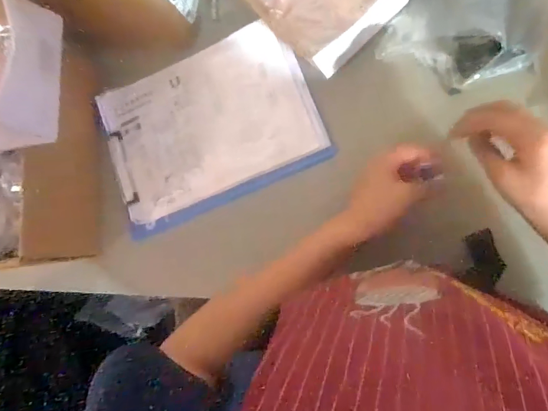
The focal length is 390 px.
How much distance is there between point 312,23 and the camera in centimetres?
51.6

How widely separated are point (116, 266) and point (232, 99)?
1.016 feet

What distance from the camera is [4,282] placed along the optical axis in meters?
0.588

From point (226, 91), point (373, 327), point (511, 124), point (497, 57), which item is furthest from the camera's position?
point (226, 91)

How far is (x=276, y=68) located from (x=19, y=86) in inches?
11.83

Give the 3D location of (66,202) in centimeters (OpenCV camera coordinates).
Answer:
(-28.3, -0.7, 57.4)

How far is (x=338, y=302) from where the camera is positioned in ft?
1.069

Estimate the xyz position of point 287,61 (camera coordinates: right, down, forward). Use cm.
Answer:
(2.1, -20.7, 54.1)

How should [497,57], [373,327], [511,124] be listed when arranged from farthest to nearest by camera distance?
[497,57], [511,124], [373,327]

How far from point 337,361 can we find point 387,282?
9.9 cm

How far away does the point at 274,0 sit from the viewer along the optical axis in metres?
0.537

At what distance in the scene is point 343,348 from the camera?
261 millimetres

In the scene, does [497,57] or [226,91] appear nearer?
[497,57]

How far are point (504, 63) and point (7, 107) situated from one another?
56.5cm

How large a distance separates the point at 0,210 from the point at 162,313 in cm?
27.1

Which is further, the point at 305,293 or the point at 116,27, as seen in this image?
the point at 116,27

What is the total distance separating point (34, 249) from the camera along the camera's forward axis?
52.6cm

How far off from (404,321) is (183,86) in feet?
1.496

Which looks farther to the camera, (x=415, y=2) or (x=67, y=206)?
(x=67, y=206)

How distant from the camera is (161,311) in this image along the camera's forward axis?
668mm

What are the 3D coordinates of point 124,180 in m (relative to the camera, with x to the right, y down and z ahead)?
(-0.213, -0.038, 0.586)

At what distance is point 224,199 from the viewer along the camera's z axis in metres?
0.567

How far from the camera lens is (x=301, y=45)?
0.515 metres
